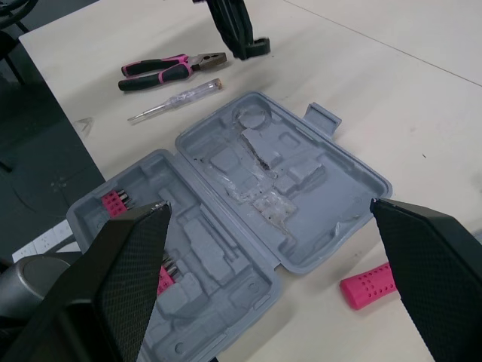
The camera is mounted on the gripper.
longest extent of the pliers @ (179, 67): 15 cm
